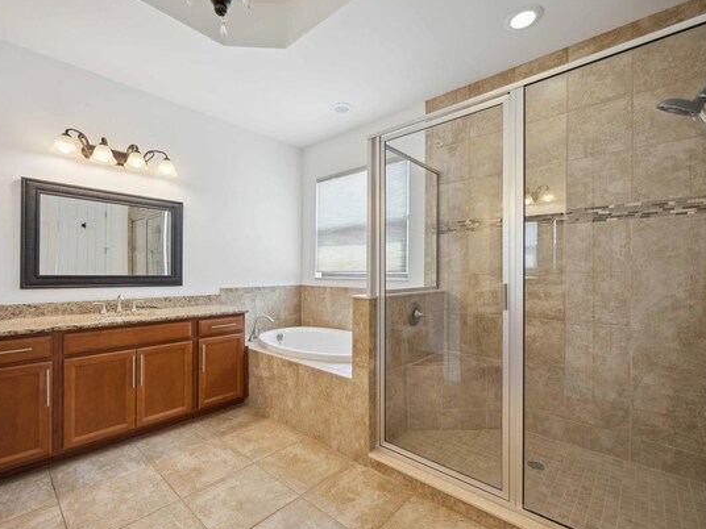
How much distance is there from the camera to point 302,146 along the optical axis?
13.1 ft

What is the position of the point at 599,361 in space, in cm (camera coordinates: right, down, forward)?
(152, 60, 217)

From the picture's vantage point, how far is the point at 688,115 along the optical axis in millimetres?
1799

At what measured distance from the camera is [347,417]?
218 cm

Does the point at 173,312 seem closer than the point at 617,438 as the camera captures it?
No

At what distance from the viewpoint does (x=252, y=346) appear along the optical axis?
9.65 feet

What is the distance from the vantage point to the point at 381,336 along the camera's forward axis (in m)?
2.16

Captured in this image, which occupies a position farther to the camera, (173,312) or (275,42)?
(173,312)

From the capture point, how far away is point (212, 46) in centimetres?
218

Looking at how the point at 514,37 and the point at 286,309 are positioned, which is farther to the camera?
the point at 286,309

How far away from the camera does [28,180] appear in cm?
221

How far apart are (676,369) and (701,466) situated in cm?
50

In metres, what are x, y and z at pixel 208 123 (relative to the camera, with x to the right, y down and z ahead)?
(-1.39, -1.36, 3.20)

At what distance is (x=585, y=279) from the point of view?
221cm

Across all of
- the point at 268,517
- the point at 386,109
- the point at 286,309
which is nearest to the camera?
the point at 268,517

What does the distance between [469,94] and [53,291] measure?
344 cm

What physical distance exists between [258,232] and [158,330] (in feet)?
5.07

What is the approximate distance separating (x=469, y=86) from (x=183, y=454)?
336 centimetres

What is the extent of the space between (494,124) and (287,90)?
169 cm

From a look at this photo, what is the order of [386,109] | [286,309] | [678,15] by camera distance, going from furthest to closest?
[286,309], [386,109], [678,15]

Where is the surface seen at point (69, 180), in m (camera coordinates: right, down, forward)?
(-2.09, -0.61, 2.40)

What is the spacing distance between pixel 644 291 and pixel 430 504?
5.56ft

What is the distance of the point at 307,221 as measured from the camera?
3979 millimetres
